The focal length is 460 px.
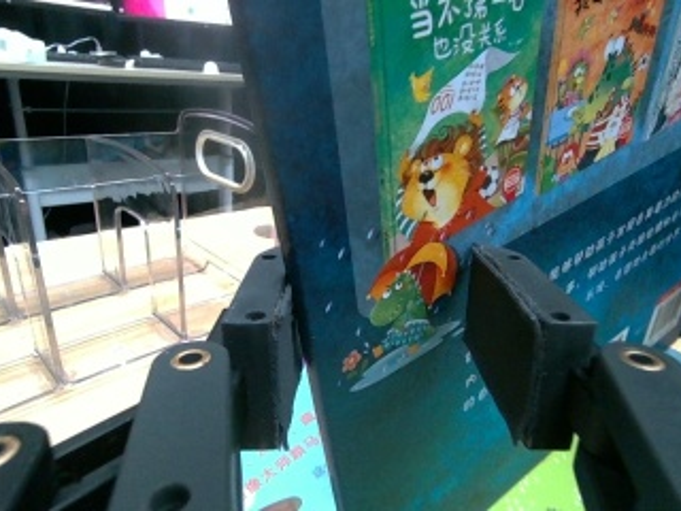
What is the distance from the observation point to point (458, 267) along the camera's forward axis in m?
0.096

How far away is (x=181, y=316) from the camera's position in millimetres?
325

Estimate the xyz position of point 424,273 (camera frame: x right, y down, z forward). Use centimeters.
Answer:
(1.6, 0.4, 9.0)

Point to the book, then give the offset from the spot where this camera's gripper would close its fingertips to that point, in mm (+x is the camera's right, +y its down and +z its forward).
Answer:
(443, 160), offset (8, -24, -31)

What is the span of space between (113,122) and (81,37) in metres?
0.321

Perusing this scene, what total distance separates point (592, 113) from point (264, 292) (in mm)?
85

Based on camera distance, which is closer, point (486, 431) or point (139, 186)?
point (486, 431)

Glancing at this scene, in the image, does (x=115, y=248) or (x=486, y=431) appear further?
(x=115, y=248)

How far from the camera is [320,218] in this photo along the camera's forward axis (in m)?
0.071

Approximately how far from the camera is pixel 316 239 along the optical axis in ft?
0.237

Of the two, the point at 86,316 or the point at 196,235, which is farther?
the point at 196,235

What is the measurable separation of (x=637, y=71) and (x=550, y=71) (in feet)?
0.114

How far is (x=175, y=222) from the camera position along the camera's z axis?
295 millimetres

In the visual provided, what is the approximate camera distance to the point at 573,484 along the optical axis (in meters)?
0.188

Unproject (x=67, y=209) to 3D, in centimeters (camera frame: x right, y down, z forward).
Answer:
(-116.0, -19.5, 194.5)

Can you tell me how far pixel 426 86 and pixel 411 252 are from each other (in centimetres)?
2.9

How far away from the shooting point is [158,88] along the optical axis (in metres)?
1.869

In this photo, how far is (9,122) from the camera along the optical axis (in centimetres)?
153.7
